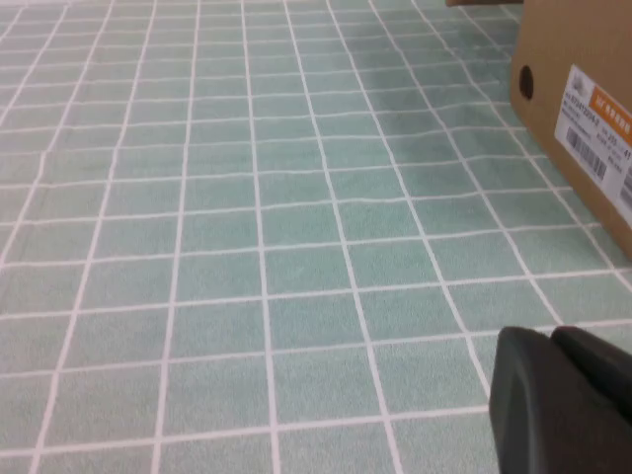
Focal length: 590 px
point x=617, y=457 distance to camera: 6.8 cm
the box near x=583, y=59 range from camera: 35.2 cm
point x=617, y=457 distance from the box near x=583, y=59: 33.7 cm
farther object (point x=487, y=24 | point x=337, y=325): Point x=487, y=24
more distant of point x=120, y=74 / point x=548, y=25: Point x=120, y=74
